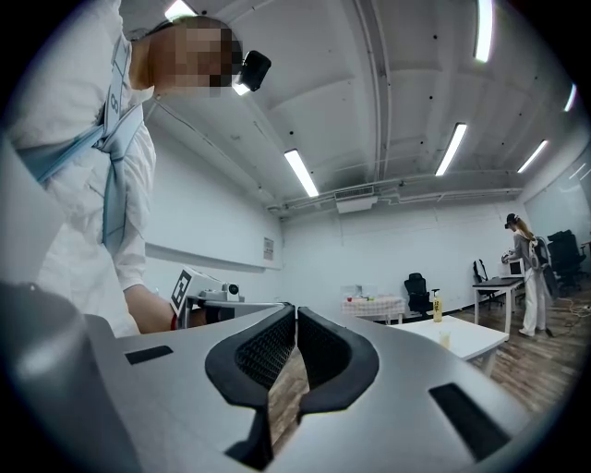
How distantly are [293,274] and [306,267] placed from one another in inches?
17.00

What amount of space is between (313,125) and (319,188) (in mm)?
1731

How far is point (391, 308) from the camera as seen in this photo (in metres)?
1.785

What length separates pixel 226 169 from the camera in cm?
235.2

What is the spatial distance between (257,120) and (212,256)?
7.194 feet

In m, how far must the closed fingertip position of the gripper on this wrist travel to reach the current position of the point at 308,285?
3.703

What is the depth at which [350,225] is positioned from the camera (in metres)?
3.584

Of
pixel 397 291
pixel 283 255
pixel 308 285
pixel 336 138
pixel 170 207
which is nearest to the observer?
pixel 170 207

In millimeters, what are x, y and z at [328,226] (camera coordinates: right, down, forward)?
(875, -290, 3823)

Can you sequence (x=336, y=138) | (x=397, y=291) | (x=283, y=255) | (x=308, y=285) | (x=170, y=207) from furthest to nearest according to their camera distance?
(x=283, y=255) > (x=308, y=285) > (x=397, y=291) > (x=336, y=138) > (x=170, y=207)

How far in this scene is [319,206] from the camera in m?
3.884

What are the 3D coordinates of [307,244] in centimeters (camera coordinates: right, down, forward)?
(28.6, 20.3, 392.3)

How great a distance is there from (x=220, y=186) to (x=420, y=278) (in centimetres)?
458.9

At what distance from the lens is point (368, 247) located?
3257 millimetres

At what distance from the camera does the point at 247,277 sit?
9.251 ft

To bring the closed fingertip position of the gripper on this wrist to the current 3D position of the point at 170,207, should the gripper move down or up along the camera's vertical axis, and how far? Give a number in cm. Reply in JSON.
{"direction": "up", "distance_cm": 46.8}

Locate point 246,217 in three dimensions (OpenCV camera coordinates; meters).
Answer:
(-1.111, -0.430, 2.929)

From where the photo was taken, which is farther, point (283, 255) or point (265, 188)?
point (283, 255)

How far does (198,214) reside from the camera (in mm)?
1921

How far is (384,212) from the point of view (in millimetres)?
3312

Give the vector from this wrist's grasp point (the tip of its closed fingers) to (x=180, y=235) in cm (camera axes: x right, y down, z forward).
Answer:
(-164.6, -8.3, 153.6)

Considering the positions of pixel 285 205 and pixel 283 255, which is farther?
pixel 283 255

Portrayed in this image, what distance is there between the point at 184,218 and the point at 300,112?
7.704 feet

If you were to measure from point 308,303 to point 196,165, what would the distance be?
3.883m

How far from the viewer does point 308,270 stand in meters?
3.701

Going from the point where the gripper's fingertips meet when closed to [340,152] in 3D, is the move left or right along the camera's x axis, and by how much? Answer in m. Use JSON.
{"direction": "right", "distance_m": 0.859}
